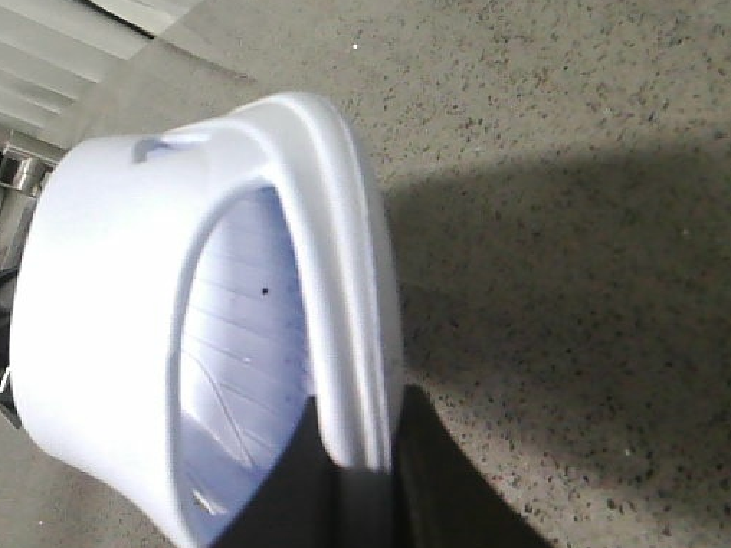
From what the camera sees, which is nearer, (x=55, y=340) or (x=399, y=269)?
(x=55, y=340)

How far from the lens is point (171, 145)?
145mm

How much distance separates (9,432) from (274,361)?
2.732 feet

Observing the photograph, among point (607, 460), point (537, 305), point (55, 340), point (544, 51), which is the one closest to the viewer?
point (55, 340)

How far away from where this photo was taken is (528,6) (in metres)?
0.321

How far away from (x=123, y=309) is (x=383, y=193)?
250 mm

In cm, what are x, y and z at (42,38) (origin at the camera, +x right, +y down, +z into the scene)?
(-47.7, -34.9, 104.0)

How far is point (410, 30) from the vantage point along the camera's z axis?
0.400 metres

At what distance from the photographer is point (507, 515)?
77mm

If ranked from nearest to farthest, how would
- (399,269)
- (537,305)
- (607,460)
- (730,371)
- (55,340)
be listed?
(55,340) → (730,371) → (607,460) → (537,305) → (399,269)

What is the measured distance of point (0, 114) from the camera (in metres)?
1.488

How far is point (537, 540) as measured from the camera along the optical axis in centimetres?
7.2

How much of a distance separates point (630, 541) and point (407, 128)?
23.1cm

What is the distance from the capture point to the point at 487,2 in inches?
13.72

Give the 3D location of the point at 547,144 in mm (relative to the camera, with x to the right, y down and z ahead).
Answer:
(73, -52, 283)

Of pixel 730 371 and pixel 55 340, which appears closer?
pixel 55 340

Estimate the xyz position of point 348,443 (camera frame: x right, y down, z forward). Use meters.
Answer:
(-0.002, 0.022, 0.093)

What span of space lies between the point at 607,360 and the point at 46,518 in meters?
0.586

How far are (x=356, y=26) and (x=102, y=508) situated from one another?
1.311ft

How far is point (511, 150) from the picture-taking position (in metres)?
0.300

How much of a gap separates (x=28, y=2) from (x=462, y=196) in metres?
0.856

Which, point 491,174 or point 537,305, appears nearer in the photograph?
point 537,305

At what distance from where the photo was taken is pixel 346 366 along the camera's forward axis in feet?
0.310
